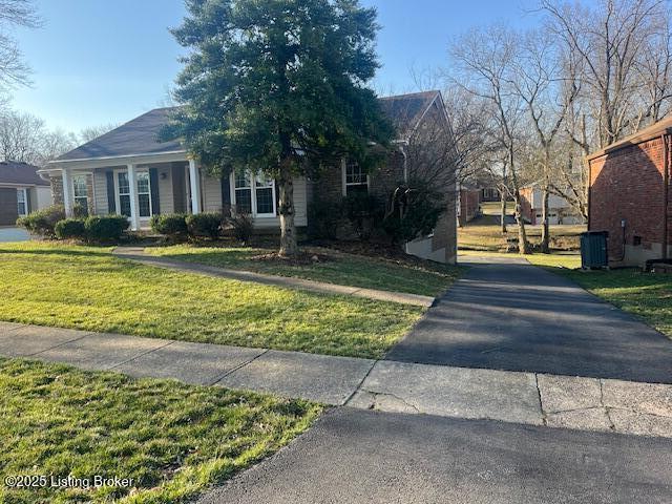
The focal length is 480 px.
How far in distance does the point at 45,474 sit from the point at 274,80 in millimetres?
9787

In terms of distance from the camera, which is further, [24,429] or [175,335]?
[175,335]

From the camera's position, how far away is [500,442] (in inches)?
143

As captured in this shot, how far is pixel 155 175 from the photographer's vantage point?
1958cm

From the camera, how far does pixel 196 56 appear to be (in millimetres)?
11969

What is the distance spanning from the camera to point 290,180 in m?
12.7

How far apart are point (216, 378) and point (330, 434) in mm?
1631

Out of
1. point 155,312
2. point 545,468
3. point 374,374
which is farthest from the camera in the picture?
point 155,312

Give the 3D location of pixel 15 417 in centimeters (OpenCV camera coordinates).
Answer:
(-261, 134, 392)

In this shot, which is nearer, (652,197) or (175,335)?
(175,335)

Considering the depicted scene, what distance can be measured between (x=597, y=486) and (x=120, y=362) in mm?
4645

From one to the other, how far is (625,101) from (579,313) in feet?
78.9

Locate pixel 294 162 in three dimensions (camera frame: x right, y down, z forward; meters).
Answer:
(-1.10, -2.38, 12.78)

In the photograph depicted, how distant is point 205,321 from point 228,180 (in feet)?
38.5

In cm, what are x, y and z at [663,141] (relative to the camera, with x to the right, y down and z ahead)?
(985, -334, 1453)

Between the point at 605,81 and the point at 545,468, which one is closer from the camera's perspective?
the point at 545,468

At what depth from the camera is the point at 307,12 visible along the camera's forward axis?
11.3m

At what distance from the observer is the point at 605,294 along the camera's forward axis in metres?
11.1

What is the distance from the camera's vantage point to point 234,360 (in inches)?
216

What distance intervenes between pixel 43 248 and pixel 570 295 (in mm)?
15069

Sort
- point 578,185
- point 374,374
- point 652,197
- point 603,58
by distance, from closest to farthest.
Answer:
point 374,374
point 652,197
point 603,58
point 578,185

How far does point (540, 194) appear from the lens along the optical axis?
183 feet

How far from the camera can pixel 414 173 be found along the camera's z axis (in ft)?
52.4
